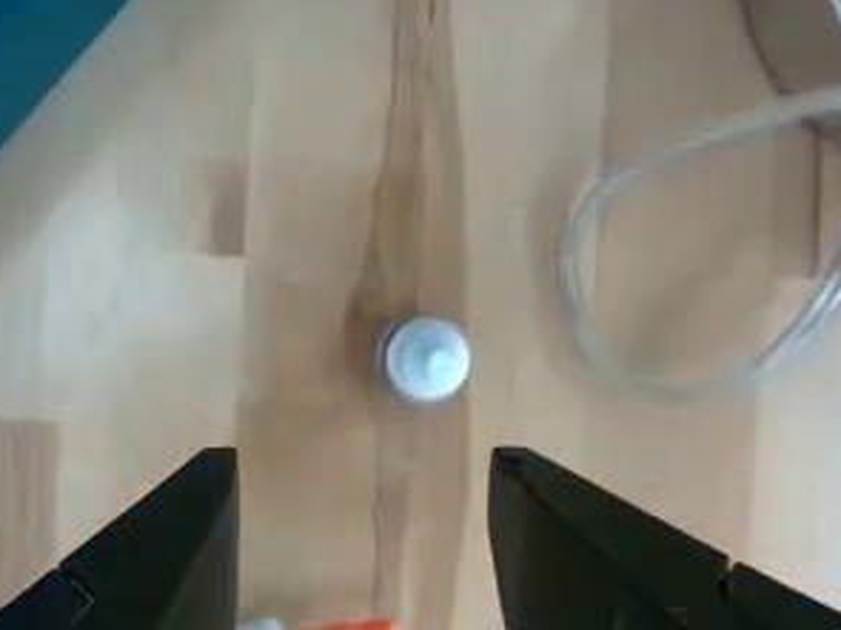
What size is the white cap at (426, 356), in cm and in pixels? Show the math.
True size ≈ 1.8 cm
Endpoints: (426, 317), (426, 403)
Size in pixels = 403 − 317 = 86 px
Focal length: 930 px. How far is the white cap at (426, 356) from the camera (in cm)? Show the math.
Depth = focal length × true size ÷ size in pixels = 930 × 1.8 ÷ 86 = 19.5 cm
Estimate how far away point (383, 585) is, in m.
0.23
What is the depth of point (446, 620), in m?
0.23
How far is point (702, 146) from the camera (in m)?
0.23
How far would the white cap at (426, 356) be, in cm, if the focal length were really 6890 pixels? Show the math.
Depth = focal length × true size ÷ size in pixels = 6890 × 1.8 ÷ 86 = 144.2 cm
